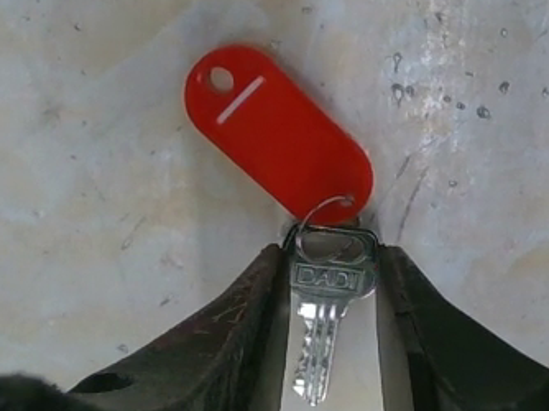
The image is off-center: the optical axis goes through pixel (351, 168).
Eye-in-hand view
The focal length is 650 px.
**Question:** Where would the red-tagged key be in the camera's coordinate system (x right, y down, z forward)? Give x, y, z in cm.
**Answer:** (-2.3, -1.4, 13.9)

